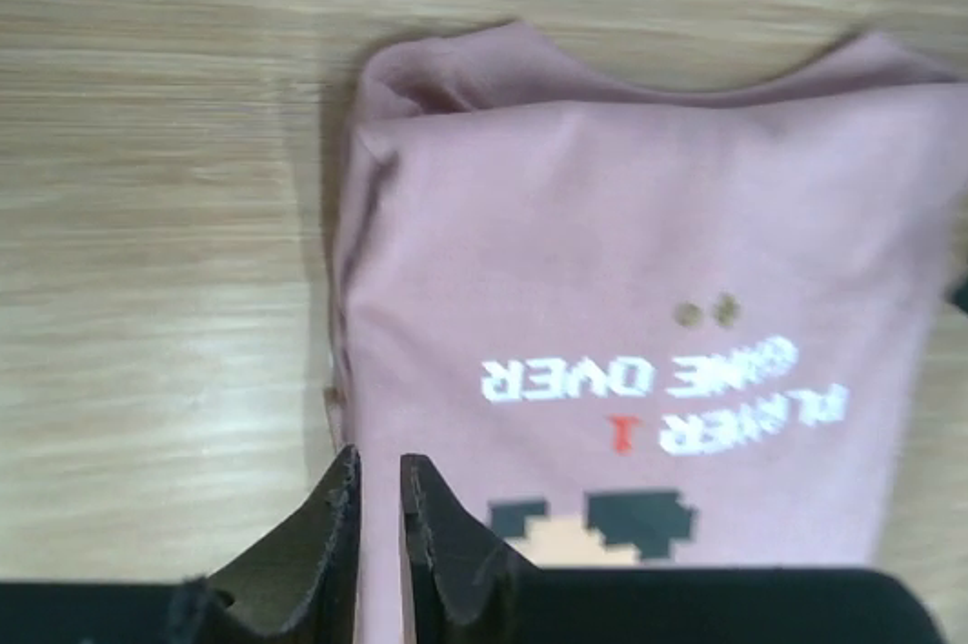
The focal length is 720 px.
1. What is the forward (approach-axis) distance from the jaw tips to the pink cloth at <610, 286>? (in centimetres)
7.8 centimetres
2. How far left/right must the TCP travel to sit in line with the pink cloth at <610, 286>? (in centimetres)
6.8 centimetres to the right
